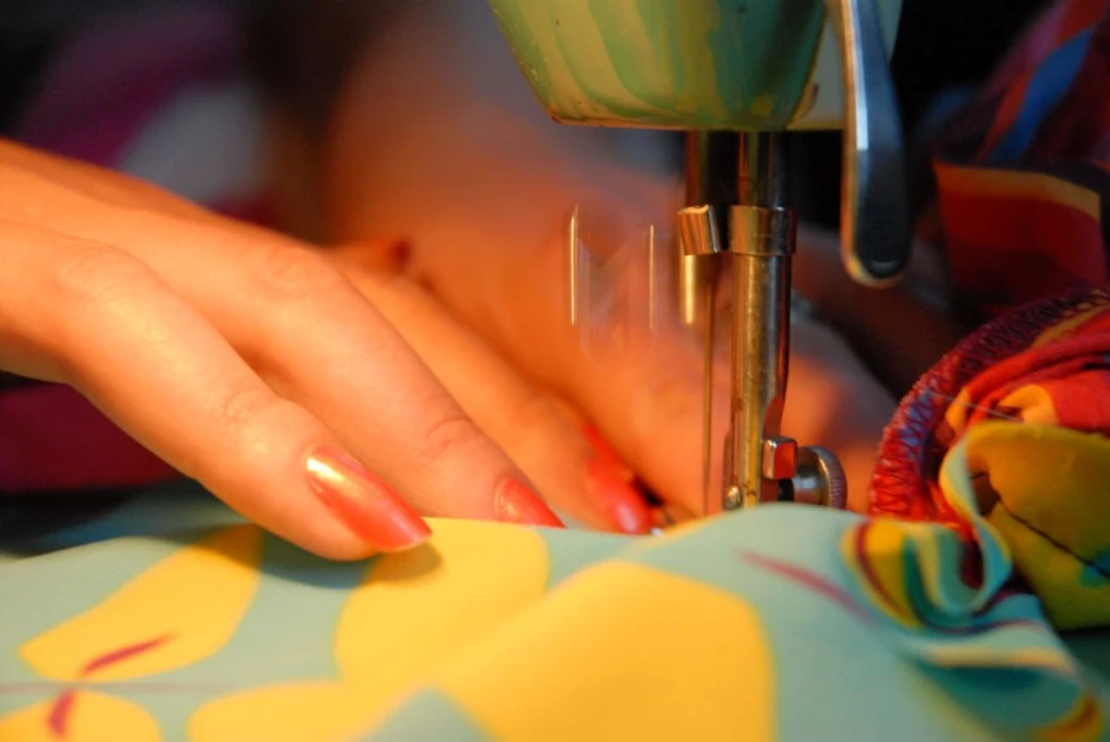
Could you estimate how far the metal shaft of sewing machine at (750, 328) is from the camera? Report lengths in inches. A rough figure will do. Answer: 8 inches
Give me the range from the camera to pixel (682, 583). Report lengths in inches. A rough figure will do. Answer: 6 inches
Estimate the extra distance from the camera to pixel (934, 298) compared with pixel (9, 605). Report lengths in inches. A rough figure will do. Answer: 3 inches
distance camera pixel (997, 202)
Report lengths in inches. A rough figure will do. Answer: 10 inches
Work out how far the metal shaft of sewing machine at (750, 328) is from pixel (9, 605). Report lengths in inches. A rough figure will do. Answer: 4 inches
